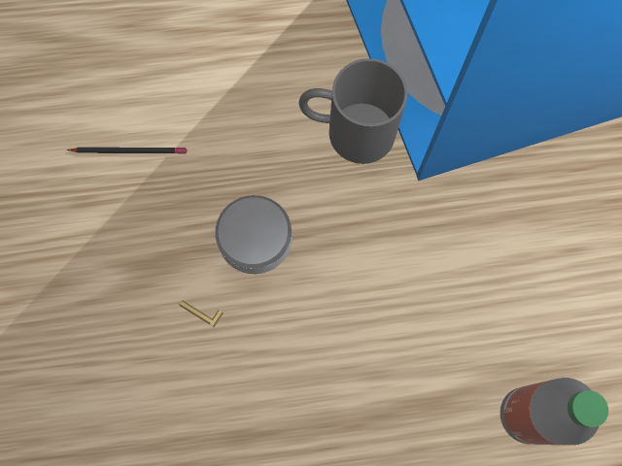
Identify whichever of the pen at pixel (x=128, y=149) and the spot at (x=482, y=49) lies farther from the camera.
The pen at pixel (x=128, y=149) is farther.
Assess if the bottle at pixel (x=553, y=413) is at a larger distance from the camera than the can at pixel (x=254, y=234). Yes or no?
No
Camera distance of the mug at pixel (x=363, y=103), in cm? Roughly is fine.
The depth is 85 cm.
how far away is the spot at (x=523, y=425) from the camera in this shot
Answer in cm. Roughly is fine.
The camera is 68 cm from the spot at (x=523, y=425).
